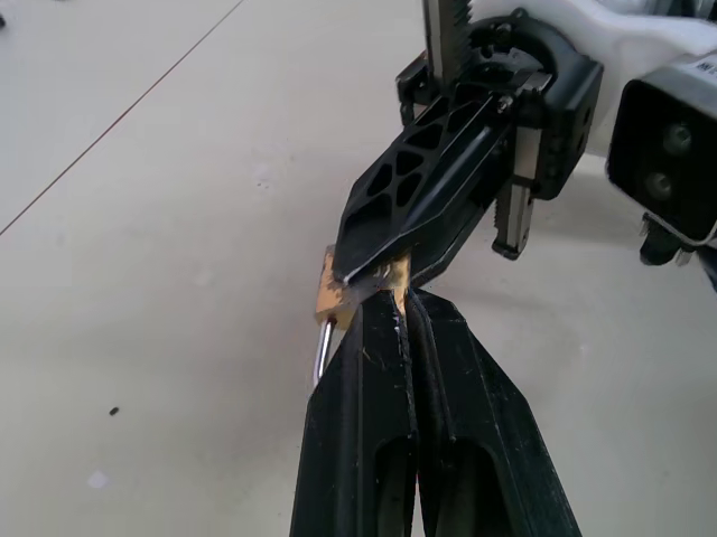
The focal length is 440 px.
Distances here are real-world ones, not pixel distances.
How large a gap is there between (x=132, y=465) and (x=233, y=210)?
136 mm

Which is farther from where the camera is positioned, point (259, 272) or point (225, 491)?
point (259, 272)

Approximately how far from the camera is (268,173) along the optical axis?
26.5 centimetres

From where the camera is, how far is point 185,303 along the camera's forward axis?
19.6cm

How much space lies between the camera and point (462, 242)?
122 millimetres

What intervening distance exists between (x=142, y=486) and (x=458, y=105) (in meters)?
0.156

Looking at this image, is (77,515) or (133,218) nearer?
(77,515)

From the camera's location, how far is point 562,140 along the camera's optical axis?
0.391 ft

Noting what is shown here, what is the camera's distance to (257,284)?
20.9 cm

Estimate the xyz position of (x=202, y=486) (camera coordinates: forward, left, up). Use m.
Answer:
(0.147, 0.052, -0.072)

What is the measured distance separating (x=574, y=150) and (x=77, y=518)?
189mm

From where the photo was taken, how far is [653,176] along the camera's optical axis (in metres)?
0.120

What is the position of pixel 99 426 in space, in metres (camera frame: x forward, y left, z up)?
(0.155, 0.092, -0.056)

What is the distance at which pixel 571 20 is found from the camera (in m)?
0.123

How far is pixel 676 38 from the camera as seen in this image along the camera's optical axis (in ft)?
0.378

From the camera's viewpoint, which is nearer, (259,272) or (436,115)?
(436,115)

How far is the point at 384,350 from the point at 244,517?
106mm
